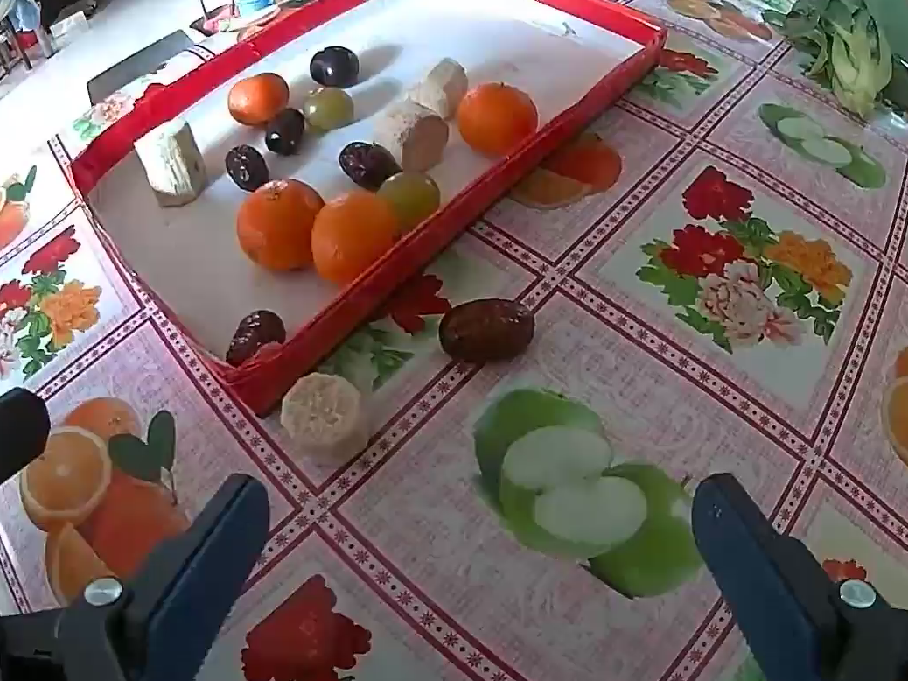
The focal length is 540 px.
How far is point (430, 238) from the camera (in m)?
0.194
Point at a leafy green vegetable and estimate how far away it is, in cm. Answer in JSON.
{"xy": [857, 36], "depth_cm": 27.0}
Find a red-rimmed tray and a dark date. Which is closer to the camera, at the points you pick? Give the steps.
Red-rimmed tray: pixel (573, 123), depth ≈ 23.6 cm
Dark date: pixel (487, 331), depth ≈ 18.0 cm
Depths: 18.0 < 23.6
Closer: dark date
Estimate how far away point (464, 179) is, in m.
0.234
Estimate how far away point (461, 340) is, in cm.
18.1
